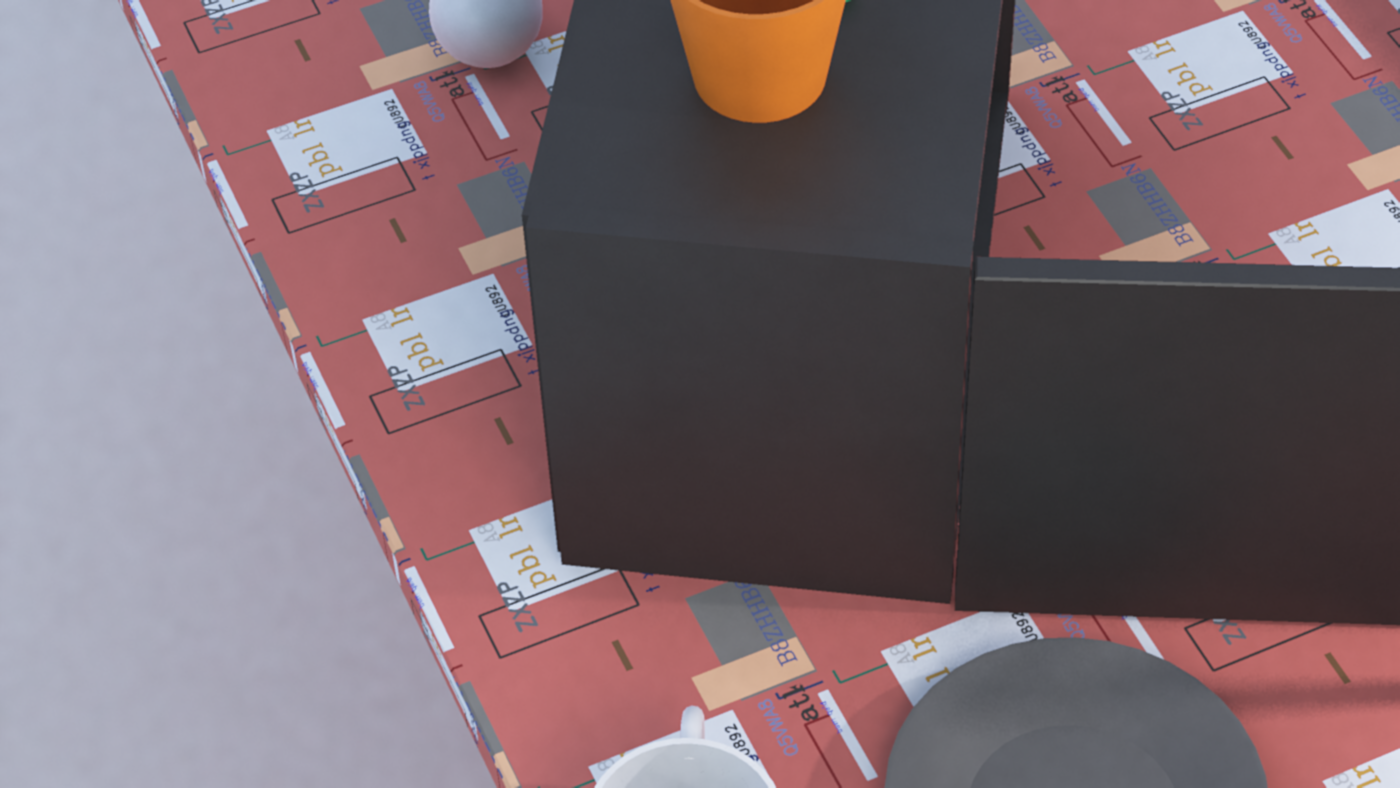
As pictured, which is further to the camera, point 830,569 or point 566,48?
point 830,569

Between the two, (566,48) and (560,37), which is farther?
(560,37)

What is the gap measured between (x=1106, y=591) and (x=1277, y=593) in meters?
0.09

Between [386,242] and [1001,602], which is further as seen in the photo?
[386,242]

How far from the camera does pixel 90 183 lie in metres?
2.77

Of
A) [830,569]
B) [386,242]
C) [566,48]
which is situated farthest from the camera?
[386,242]

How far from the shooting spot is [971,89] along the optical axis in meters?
1.47

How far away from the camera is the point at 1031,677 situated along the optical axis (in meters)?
1.55

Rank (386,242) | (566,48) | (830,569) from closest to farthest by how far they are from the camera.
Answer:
(566,48), (830,569), (386,242)

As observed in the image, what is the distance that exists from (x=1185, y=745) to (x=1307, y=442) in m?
0.17

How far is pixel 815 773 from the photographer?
1.54 m

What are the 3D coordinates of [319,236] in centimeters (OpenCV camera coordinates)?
(-21.6, -8.9, 177.3)

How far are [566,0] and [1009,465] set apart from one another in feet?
1.74

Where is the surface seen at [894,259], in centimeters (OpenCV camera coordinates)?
(8.7, -6.0, 140.2)

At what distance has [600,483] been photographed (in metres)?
1.56

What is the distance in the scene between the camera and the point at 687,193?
1.43m

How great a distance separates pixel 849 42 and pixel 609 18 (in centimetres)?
11.7

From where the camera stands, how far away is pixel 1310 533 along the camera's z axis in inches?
60.07

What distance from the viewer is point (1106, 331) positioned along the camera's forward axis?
1.42 metres

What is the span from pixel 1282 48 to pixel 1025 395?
18.93 inches

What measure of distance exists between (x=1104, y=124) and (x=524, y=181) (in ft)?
1.11

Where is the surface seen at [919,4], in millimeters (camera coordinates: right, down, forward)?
(106, -188, 1506)

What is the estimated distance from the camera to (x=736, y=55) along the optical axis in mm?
1415
